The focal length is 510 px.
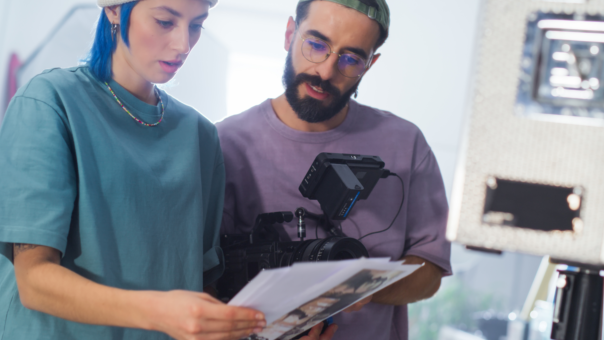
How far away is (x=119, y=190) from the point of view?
2.57 ft

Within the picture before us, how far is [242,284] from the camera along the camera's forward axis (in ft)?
3.22

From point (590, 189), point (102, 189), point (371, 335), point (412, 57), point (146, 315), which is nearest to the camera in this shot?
point (590, 189)

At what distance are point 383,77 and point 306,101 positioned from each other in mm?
1885

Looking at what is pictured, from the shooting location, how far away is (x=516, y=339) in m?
2.38

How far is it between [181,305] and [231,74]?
2397 mm

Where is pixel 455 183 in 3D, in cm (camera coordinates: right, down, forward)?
(15, 1, 51)

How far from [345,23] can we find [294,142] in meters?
0.28

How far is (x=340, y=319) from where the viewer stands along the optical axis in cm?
109

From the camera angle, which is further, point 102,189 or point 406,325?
point 406,325

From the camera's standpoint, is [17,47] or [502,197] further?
[17,47]

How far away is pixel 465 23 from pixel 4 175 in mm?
2749

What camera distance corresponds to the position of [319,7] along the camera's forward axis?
111 centimetres

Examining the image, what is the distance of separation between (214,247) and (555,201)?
2.20 feet

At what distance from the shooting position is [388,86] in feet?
9.56

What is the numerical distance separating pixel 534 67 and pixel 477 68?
53mm

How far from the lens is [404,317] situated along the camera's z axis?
1201mm

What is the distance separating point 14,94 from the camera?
701 millimetres

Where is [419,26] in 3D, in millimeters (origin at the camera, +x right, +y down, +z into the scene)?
(678, -825, 2928)

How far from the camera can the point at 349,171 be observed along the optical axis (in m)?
0.92

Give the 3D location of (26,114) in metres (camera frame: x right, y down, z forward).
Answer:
(-0.38, -0.08, 0.71)

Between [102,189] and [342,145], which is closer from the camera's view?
[102,189]

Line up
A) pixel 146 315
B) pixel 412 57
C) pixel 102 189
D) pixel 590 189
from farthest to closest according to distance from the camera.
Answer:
1. pixel 412 57
2. pixel 102 189
3. pixel 146 315
4. pixel 590 189
